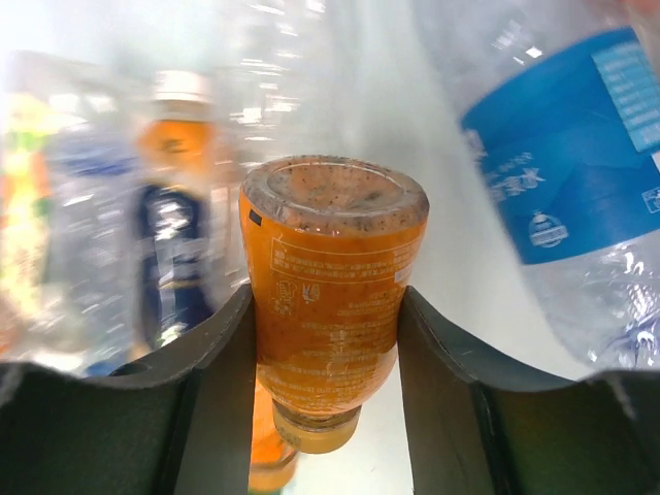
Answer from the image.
Operator: Please report the distance between the lens and the point at [182, 258].
[A] 228 millimeters
[B] 97 millimeters
[C] 149 millimeters
[D] 350 millimeters
Robot: A
Operator: Please report the distance between the lens and the point at [108, 67].
[A] 315 millimeters
[B] 71 millimeters
[C] 150 millimeters
Robot: A
Operator: Please report the distance between the lens and the point at [583, 176].
[A] 125 millimeters
[B] 209 millimeters
Robot: A
Operator: Please report the distance between the lens and the point at [468, 461].
[A] 37 millimeters
[B] 132 millimeters
[C] 70 millimeters
[D] 19 millimeters
Robot: C
Operator: Please report the distance between the lens and the point at [109, 262].
[A] 203 millimeters
[B] 416 millimeters
[C] 1737 millimeters
[D] 850 millimeters
Robot: A
Operator: Please report the distance between the lens and the point at [57, 298].
[A] 387 millimeters
[B] 570 millimeters
[C] 262 millimeters
Robot: C
Operator: What's the distance from my viewpoint to the point at [266, 408]?
[A] 121 millimeters
[B] 217 millimeters
Robot: B
Operator: Based on this photo, what's the distance between the point at [266, 408] and the point at [182, 258]?
[A] 96 millimeters
[B] 63 millimeters
Robot: A
